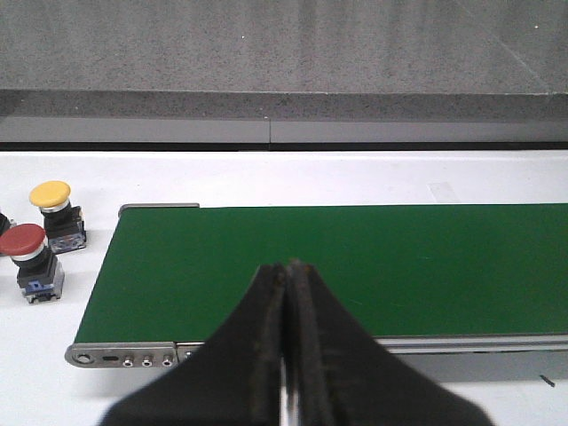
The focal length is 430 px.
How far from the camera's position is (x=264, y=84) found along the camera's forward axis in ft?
1.92

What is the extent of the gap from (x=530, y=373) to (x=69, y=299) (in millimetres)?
435

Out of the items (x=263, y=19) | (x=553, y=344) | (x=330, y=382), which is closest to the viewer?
(x=330, y=382)

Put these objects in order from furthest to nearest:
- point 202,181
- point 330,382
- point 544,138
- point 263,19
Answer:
point 263,19, point 544,138, point 202,181, point 330,382

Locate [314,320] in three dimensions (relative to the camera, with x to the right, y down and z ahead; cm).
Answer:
(0.6, 2.4, 8.1)

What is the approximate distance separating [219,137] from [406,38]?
36.1cm

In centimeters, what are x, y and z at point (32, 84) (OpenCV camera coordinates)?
(-32.5, -14.0, 56.4)

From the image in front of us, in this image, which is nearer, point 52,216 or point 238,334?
point 238,334

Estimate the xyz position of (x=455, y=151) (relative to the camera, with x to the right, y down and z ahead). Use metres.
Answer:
(0.254, -0.062, 0.649)

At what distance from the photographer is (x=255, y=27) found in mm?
753

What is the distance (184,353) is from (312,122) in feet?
1.23

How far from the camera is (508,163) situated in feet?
2.06

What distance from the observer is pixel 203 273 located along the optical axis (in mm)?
376

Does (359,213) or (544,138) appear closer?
(359,213)

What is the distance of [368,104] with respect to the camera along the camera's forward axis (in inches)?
23.06

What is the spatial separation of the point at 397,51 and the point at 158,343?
56.0 cm

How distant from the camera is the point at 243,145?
24.99 inches

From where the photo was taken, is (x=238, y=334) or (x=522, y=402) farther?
(x=522, y=402)

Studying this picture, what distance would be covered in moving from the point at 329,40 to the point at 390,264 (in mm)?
455

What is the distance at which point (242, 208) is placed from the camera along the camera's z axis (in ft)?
1.45

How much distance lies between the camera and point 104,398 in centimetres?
36.1

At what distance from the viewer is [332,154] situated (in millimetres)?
636

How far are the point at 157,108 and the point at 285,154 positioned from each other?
0.613 ft
